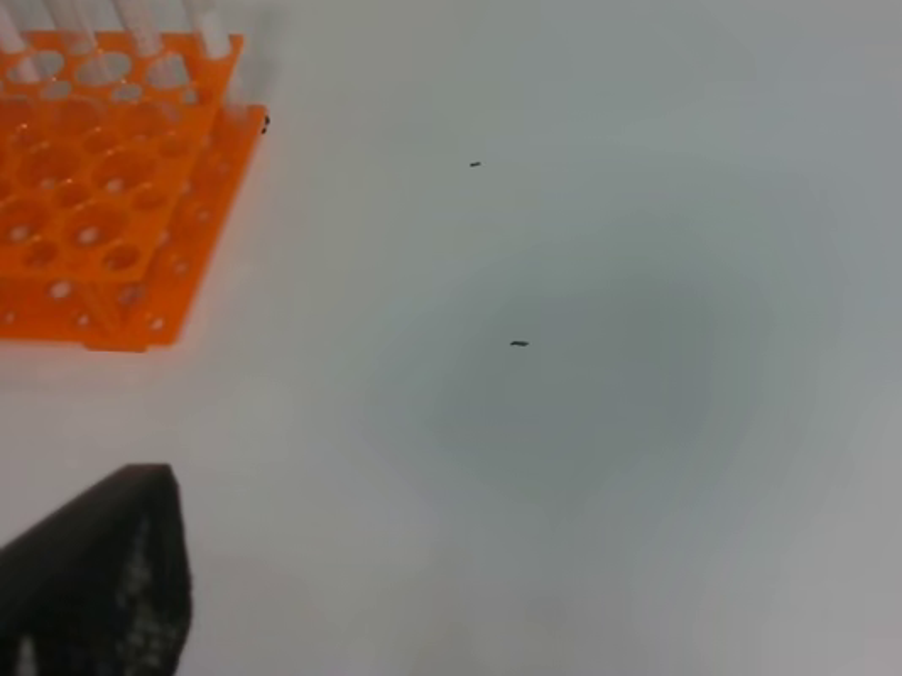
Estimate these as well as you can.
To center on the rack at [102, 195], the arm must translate left.
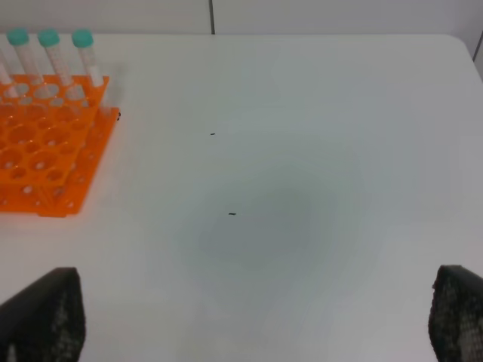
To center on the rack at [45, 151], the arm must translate left.
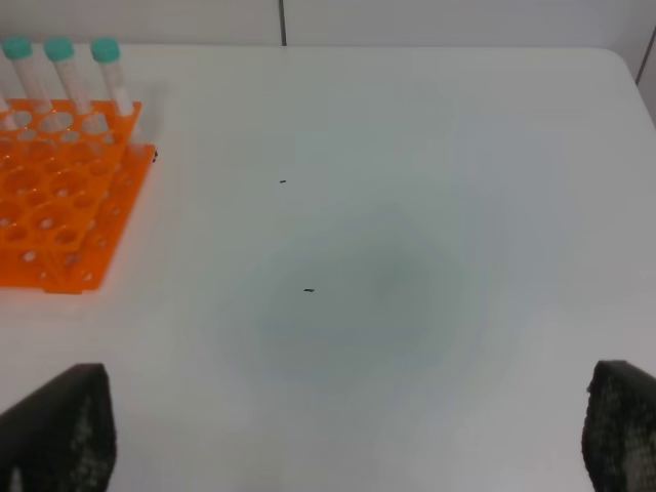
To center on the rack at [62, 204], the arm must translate left.
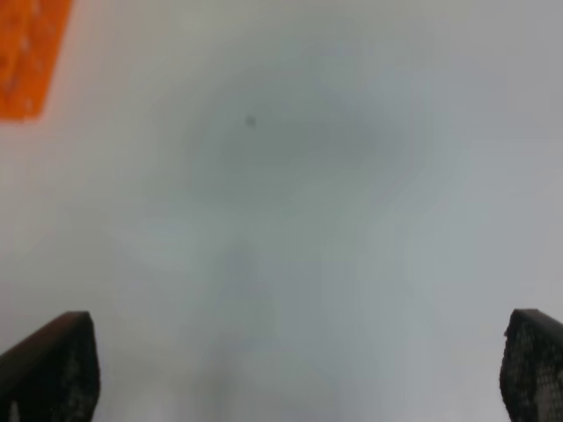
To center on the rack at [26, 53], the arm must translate left.
